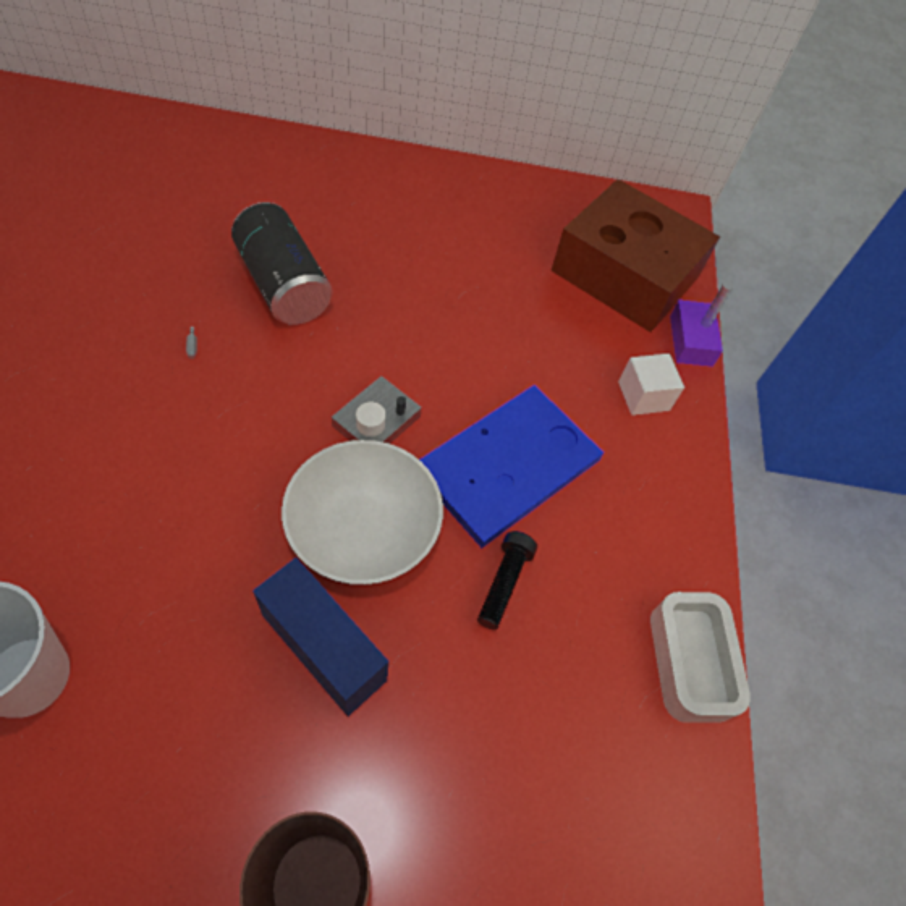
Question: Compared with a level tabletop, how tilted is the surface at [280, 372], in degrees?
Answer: about 0°

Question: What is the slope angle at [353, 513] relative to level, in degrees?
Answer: about 0°

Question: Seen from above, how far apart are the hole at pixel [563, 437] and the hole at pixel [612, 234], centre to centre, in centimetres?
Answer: about 24.4cm

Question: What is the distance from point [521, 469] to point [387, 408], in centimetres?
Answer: about 14.2cm

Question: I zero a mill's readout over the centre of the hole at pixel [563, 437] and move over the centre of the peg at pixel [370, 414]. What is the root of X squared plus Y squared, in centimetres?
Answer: about 18.7cm

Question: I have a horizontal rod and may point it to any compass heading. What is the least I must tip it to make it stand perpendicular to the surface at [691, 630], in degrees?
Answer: about 90°

